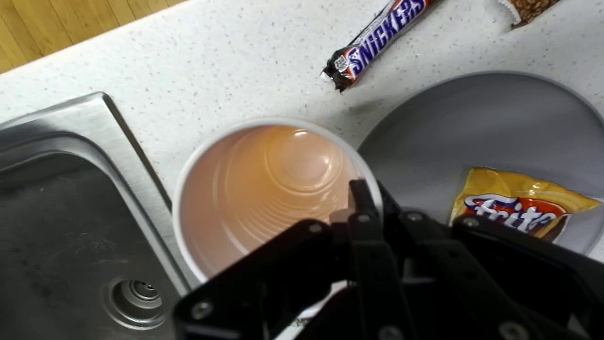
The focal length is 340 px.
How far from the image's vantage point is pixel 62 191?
0.502m

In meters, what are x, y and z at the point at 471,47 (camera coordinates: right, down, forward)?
(0.144, -0.102, 0.298)

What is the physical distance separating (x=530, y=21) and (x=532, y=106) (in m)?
0.074

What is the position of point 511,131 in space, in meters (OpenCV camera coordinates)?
(0.192, -0.033, 0.320)

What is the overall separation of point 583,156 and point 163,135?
1.309ft

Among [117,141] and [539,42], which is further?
[117,141]

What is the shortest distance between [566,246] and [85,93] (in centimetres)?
50.0

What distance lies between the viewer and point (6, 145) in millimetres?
341

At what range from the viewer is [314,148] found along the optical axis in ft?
0.827

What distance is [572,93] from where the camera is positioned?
29.4 cm

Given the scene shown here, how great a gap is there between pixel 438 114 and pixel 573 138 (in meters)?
0.127

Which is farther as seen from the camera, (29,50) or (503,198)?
(29,50)

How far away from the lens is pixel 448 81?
0.962ft

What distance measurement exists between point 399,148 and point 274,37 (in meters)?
0.153

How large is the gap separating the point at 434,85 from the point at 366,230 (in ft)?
0.723

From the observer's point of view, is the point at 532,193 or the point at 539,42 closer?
the point at 539,42

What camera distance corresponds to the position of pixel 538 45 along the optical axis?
0.969ft

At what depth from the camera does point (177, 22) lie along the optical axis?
29.6cm

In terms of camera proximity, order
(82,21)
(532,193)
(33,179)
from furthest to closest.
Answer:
(82,21) > (33,179) > (532,193)

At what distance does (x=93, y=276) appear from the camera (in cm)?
56.4

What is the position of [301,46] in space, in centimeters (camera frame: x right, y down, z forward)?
(-0.3, -10.4, 30.1)

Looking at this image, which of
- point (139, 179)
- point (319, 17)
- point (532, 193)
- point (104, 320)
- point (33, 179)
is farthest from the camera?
point (104, 320)

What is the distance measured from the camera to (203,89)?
31.7 centimetres
